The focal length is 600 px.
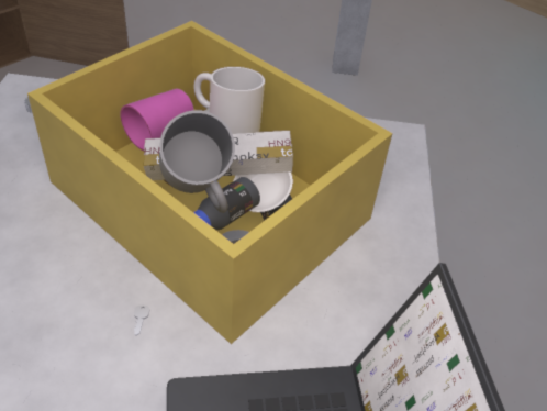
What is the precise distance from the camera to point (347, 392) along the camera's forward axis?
711 millimetres

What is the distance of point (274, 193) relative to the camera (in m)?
0.829

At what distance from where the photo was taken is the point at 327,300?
811 millimetres

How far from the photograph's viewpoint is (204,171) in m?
0.771

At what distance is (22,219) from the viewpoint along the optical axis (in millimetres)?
873

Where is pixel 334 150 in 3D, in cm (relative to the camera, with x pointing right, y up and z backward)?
(8.9, 8.2, -87.2)

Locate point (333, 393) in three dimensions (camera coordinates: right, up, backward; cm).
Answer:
(6.9, -21.6, -70.8)

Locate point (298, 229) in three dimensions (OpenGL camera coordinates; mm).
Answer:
(30, -28, -723)

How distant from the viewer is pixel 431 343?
596mm

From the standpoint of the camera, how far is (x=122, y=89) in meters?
0.916

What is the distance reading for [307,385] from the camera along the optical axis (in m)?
0.714

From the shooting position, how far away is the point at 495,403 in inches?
19.89
